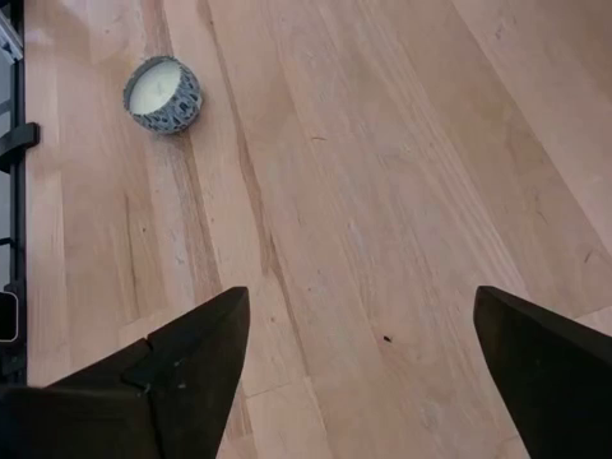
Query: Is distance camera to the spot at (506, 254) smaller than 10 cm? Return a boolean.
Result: false
